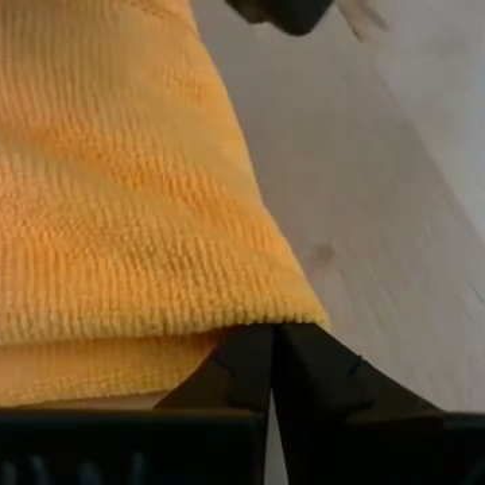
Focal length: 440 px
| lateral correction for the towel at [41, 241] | Left. |
